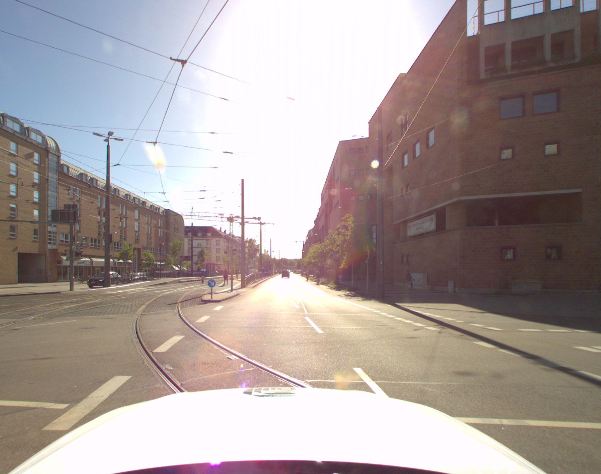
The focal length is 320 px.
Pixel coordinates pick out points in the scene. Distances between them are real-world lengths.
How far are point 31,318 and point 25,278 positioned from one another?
46503 millimetres

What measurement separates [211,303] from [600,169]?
970 inches

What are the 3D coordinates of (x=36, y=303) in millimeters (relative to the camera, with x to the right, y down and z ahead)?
(-14224, 3490, 15519)

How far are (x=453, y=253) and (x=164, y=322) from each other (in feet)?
68.9

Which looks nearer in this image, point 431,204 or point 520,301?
point 520,301

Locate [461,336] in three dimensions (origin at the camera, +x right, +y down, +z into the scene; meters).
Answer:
(3.88, 2.45, 8.19)

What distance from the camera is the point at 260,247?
54.0 metres

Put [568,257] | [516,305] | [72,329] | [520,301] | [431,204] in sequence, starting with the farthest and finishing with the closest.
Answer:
[431,204] > [568,257] > [520,301] > [516,305] > [72,329]

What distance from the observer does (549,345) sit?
7417 millimetres

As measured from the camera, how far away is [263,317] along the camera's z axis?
11.1 m

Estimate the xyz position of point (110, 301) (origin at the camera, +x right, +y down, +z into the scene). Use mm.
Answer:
(-10971, 3633, 17068)

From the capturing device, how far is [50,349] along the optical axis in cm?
575

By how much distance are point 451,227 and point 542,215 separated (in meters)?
5.94

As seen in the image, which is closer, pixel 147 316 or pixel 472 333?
pixel 472 333

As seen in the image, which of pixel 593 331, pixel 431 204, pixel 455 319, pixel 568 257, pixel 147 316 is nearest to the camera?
pixel 593 331

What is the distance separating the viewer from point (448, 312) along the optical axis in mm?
13701

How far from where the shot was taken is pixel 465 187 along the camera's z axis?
77.8ft

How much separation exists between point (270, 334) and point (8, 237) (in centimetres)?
4830

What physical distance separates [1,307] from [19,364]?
12813 millimetres

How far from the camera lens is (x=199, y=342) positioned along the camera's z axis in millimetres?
6782

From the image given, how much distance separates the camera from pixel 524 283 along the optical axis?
21127 mm

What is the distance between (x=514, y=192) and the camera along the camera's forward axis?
2309cm

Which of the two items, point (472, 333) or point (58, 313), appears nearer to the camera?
point (472, 333)
